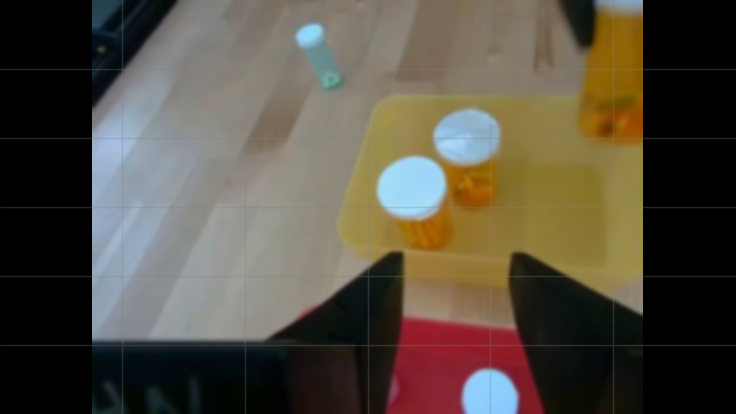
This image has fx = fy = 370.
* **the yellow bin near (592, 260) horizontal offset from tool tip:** 4 in right
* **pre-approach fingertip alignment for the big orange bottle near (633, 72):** 3 in right / 2 in up
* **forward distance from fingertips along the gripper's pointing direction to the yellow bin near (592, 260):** 6 in
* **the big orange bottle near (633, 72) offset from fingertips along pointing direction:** 3 in
